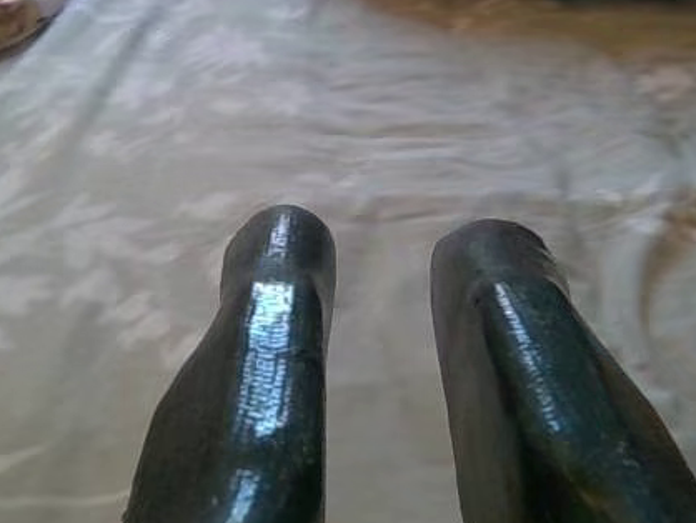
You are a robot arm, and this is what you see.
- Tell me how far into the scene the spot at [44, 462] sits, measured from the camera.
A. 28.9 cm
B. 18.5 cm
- A.
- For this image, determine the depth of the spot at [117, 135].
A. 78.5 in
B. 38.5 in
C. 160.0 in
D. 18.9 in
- D.
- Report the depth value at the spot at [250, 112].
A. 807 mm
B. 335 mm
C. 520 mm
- C.
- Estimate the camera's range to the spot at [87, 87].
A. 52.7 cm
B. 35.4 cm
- A.
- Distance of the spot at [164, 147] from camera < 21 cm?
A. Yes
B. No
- B.
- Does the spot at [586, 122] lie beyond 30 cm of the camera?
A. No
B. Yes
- B.
